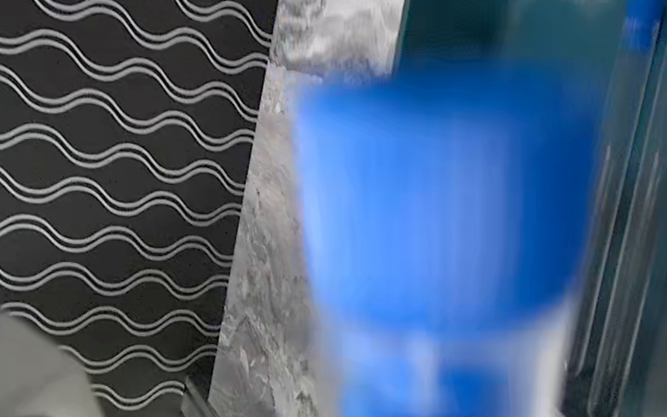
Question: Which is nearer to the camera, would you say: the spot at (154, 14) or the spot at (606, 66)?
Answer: The spot at (606, 66)

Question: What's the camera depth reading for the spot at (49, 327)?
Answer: 626mm

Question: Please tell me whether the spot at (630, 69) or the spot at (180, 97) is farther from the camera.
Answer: The spot at (180, 97)

